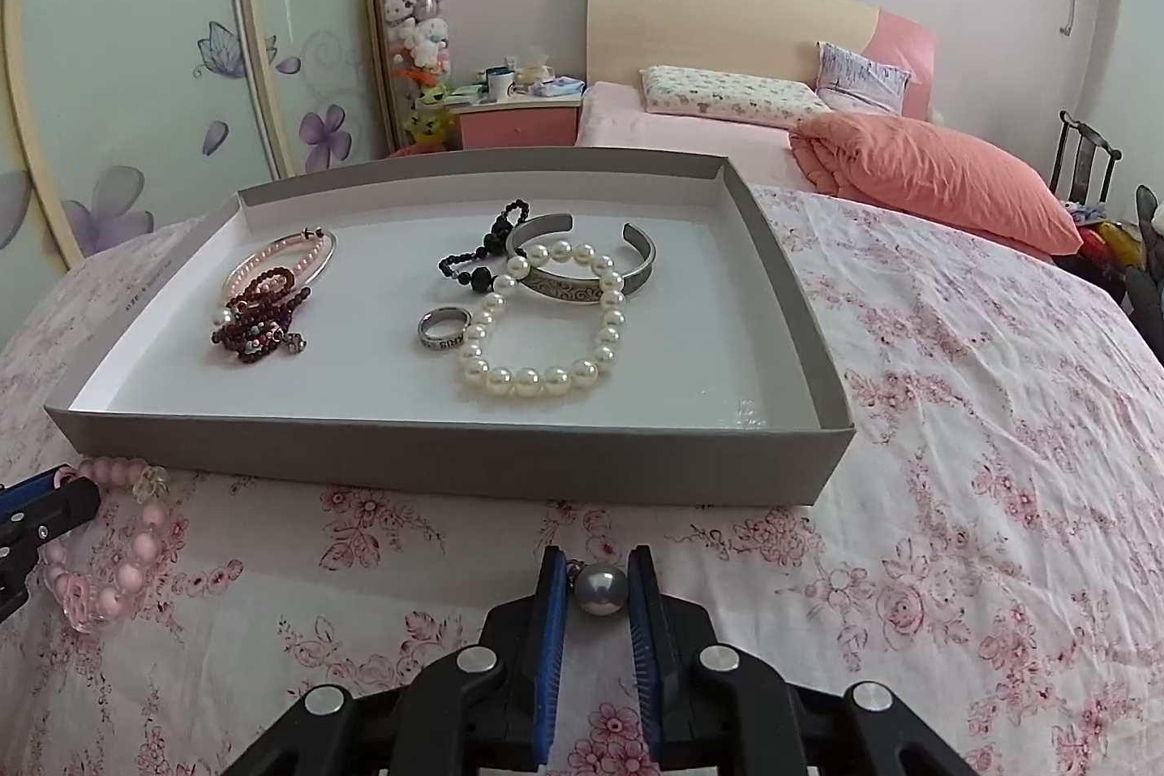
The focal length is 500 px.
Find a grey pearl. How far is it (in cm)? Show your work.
Position in the image: (601, 590)
Endpoints: (601, 562), (601, 616)
Apparent span = 616 - 562 = 54 px
Real span ~ 1.4 cm
Depth = focal length * real span / apparent span = 500 * 1.4 / 54 = 13.0 cm
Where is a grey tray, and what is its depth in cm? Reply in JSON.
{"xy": [453, 472], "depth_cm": 13.0}
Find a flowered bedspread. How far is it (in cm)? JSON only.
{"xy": [1005, 480], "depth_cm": 14.7}
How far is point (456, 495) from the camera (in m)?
0.14
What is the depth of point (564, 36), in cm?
152.7
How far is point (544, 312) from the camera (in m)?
0.20
